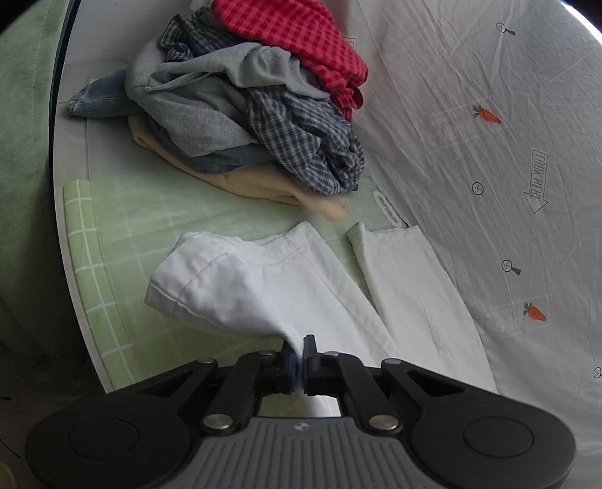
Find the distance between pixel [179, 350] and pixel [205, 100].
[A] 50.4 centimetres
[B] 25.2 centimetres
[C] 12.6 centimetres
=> [B]
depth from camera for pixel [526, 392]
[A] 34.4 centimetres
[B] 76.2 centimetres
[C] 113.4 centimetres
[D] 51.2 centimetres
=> [D]
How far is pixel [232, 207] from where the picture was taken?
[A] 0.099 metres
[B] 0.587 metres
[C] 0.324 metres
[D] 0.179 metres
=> [C]
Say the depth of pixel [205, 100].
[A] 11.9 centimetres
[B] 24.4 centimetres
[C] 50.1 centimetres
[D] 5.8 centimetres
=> [B]
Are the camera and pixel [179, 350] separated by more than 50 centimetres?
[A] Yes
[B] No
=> [B]
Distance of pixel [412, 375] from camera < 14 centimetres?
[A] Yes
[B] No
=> [A]
